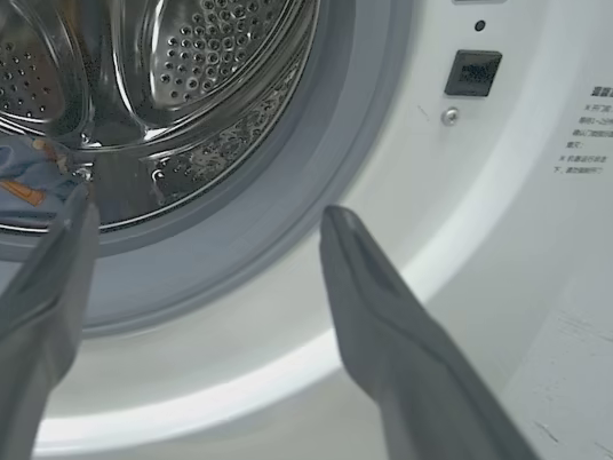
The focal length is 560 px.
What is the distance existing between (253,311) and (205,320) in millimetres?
29

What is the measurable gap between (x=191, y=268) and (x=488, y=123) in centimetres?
17.2

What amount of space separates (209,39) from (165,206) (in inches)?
11.12

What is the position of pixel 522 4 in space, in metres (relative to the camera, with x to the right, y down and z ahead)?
(0.093, -0.098, 0.247)

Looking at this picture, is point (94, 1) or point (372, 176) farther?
point (94, 1)

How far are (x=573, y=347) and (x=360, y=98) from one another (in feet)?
2.35

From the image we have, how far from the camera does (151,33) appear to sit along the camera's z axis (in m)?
0.56

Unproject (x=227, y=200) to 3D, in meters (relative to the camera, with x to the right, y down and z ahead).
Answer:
(-0.048, -0.017, 0.336)

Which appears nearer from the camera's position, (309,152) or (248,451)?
(309,152)

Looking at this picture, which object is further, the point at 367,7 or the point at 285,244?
the point at 285,244

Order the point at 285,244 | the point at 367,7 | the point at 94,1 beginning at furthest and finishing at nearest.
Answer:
the point at 94,1 → the point at 285,244 → the point at 367,7

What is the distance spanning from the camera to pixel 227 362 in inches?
14.16

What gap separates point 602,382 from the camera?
812 millimetres

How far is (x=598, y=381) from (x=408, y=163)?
0.65 meters

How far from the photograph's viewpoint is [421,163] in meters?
0.29

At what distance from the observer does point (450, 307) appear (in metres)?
0.34

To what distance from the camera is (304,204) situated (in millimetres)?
289

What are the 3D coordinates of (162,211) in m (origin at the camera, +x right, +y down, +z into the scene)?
(-0.091, -0.011, 0.349)

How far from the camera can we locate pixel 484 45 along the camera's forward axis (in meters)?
0.26

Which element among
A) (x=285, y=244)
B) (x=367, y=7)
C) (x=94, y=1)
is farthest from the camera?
(x=94, y=1)

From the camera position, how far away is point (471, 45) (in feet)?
0.84

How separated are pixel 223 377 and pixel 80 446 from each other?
0.10 meters

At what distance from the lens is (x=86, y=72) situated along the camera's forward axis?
1.868 ft
